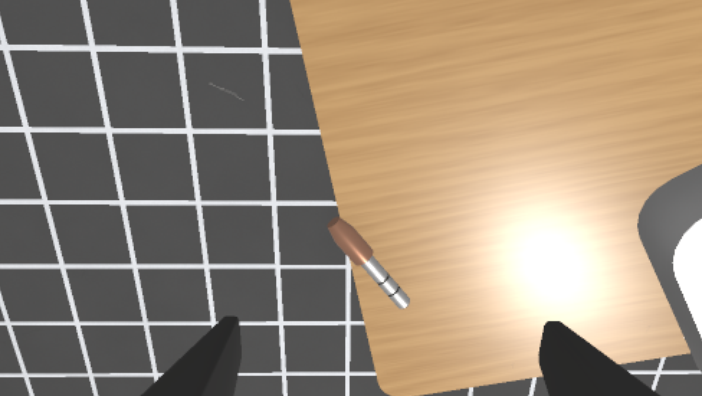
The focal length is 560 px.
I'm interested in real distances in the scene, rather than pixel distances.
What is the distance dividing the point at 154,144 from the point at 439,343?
0.150 m

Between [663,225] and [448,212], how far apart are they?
0.081 meters

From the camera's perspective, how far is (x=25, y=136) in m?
0.213

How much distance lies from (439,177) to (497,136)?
0.027 m

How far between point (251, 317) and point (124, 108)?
0.103m

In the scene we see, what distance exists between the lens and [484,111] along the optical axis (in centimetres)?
20.8

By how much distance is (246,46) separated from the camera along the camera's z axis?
19.9 centimetres

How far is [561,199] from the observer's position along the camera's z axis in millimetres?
224

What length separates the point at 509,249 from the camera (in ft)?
0.769

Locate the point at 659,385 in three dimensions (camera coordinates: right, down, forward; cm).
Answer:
(15.1, 9.1, 27.0)

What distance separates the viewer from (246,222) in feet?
0.752

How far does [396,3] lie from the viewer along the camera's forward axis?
0.628 ft

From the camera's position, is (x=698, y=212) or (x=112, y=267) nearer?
(x=698, y=212)

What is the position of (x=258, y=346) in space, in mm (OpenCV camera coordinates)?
(-42, 68, 257)

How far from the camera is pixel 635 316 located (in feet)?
0.820
